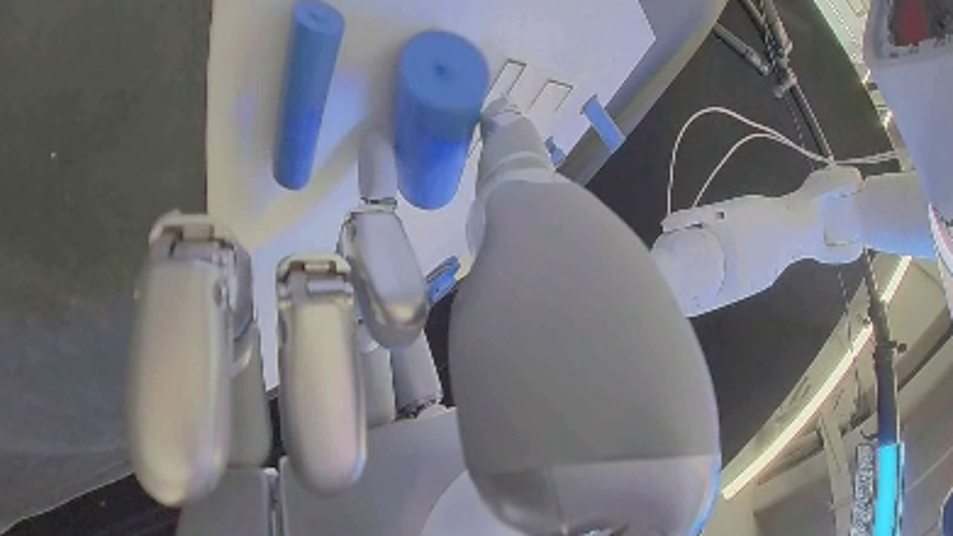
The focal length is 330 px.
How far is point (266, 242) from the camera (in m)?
0.140
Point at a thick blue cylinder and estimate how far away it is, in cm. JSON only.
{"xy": [315, 28], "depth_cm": 7.2}
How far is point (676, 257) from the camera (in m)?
0.327
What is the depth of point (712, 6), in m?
0.391
